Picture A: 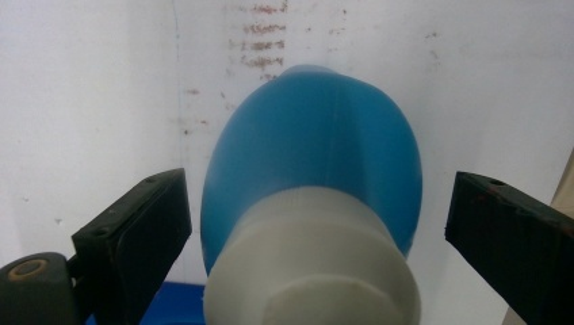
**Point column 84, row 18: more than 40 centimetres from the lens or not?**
no

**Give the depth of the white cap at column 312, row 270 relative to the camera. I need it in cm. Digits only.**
3.6

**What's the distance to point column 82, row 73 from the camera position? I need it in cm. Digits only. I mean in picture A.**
21.8

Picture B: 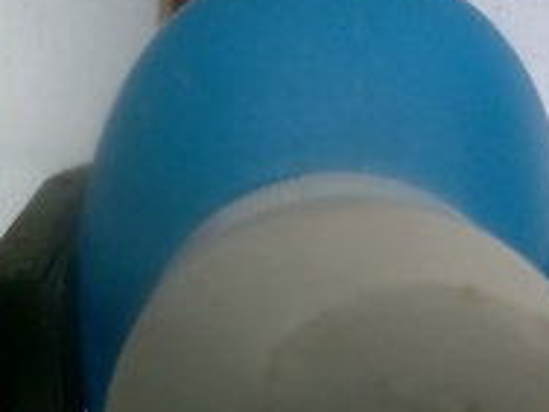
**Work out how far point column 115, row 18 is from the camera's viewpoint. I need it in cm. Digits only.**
37.9

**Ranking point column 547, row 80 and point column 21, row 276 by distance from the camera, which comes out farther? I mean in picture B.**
point column 547, row 80

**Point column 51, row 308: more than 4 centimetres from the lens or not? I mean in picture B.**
yes

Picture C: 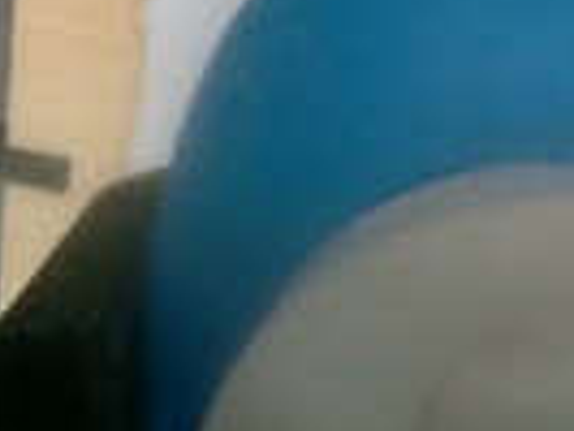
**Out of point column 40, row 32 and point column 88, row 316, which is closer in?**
point column 88, row 316

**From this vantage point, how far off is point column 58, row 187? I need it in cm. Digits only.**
57.6

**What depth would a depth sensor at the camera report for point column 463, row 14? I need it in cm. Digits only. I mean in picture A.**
20.0

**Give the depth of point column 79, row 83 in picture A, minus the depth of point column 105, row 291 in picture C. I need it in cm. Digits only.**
13.7

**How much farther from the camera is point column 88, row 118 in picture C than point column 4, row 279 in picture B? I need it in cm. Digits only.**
49.3

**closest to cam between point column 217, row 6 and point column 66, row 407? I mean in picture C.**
point column 66, row 407

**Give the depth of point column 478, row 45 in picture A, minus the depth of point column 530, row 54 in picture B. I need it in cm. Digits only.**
-18.0

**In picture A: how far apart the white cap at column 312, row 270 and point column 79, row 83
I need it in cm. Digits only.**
25.5

